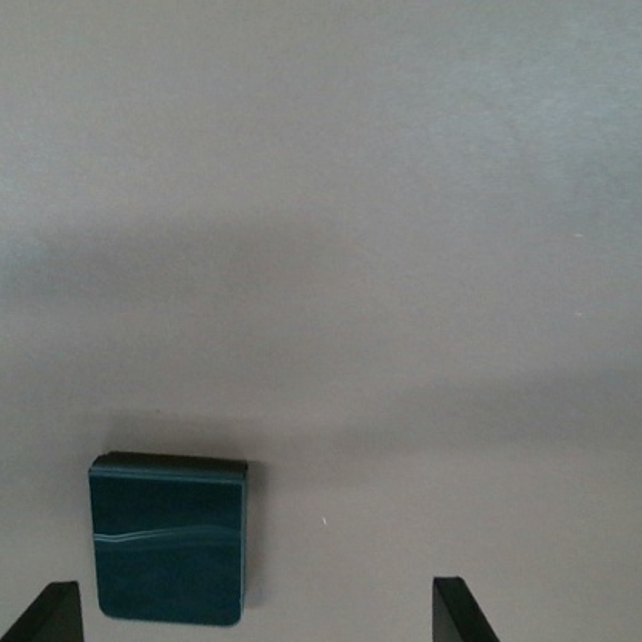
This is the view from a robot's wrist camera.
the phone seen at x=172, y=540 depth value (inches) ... 10.9
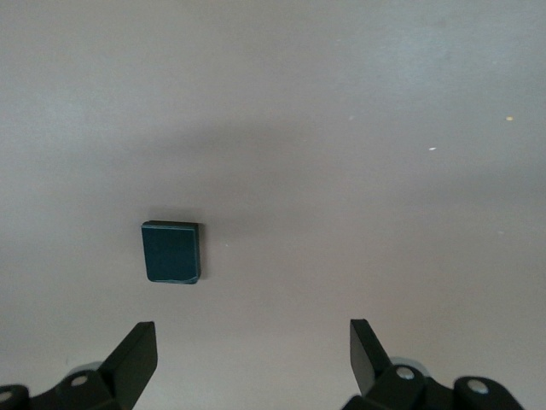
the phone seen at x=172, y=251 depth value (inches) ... 17.0
